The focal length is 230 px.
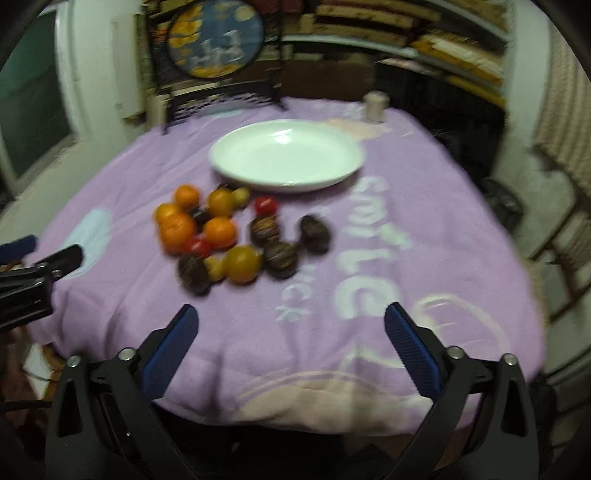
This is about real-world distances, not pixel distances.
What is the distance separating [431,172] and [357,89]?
1027 mm

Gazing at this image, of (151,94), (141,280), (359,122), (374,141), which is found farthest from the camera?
(151,94)

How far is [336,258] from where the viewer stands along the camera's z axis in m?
0.238

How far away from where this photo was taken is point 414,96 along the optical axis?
2.062m

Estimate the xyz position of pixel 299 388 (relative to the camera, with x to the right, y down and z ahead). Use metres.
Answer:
(0.005, 0.111, 0.145)

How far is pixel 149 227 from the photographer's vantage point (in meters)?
0.266

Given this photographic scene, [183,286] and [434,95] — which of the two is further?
[434,95]

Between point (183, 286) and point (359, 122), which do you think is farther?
point (359, 122)

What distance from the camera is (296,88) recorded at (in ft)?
3.657

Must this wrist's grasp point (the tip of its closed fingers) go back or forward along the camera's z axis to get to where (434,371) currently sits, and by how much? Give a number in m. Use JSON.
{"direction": "back", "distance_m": 0.073}

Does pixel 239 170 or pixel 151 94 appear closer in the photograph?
pixel 239 170

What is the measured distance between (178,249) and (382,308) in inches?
8.55

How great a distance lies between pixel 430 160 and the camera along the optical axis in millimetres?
399

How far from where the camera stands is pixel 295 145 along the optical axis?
1.361 feet

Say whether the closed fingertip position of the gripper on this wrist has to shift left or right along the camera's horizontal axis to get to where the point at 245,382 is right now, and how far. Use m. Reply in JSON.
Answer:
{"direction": "left", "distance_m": 0.037}

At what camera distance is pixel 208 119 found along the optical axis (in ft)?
1.955

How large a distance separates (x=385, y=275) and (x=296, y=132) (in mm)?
355

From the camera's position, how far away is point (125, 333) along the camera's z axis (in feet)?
0.529

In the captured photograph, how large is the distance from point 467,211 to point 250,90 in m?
0.680

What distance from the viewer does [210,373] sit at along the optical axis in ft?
0.493

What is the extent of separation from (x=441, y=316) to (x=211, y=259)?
9.26 inches

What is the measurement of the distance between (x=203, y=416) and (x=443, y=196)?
1.416ft

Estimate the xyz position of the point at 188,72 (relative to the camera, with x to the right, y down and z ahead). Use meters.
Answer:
(-0.309, -0.500, 0.480)

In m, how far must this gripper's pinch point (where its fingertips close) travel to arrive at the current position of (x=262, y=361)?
0.071

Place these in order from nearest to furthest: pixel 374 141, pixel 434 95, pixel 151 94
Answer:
pixel 374 141, pixel 151 94, pixel 434 95

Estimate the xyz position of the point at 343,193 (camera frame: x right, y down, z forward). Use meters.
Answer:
(0.073, -0.069, 0.317)

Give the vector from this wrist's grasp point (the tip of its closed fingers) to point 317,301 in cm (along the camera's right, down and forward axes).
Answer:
(2.1, 1.8, 7.3)
